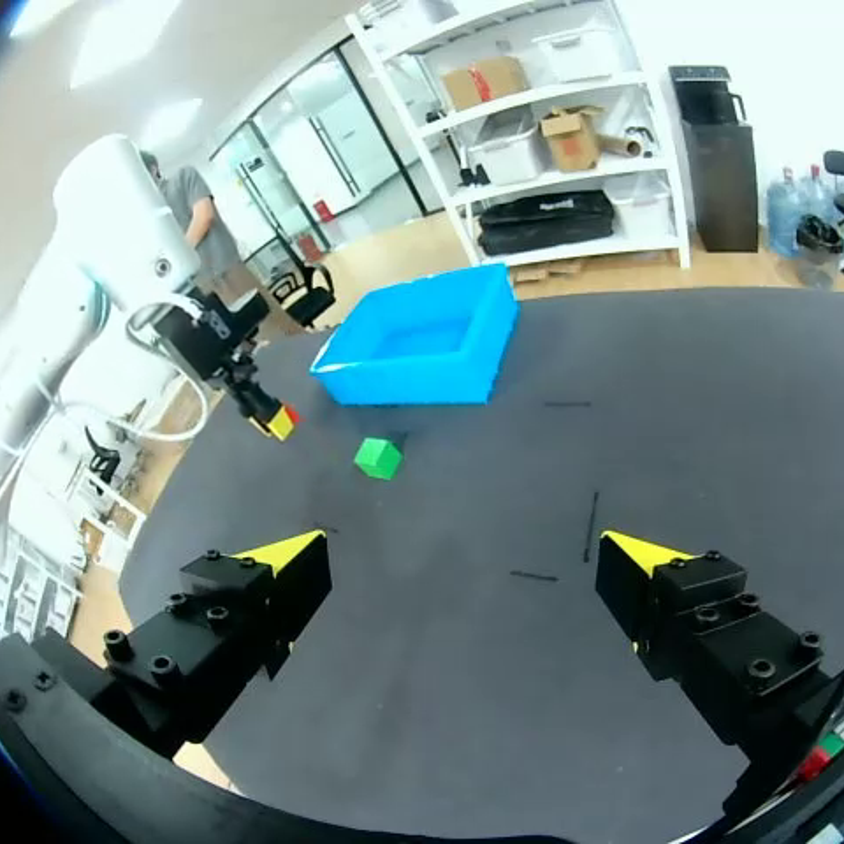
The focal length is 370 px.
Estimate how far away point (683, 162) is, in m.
1.409
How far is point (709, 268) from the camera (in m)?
1.443
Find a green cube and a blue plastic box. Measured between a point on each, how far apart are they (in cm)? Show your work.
Green cube: at (380, 458), depth ≈ 35.6 cm
Blue plastic box: at (422, 341), depth ≈ 50.6 cm
Difference across the image ≈ 14.2 cm
Depth difference = 50.6 − 35.6 = 15.0 cm
Straight-line distance = √(difference across the image² + depth difference²) = √(14.2² + 15.0²) = 20.7 cm
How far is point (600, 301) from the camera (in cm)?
42.8
